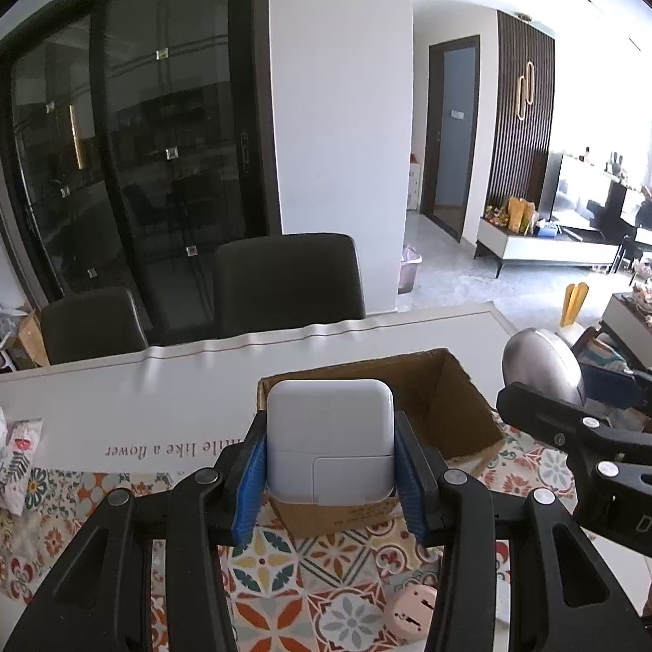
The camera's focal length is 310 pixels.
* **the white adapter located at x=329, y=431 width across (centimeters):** 4.2
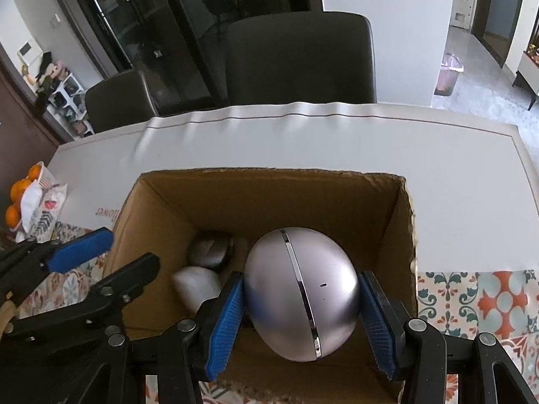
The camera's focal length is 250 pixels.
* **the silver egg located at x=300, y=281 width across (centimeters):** 4.9
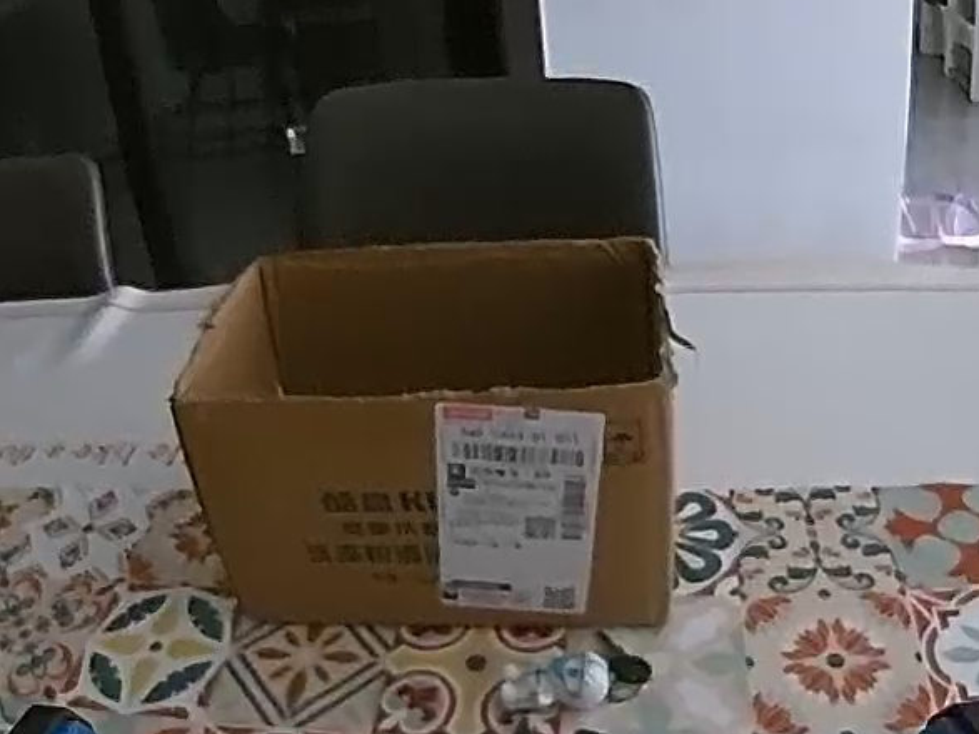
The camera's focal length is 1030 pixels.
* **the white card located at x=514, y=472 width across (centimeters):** 7.1
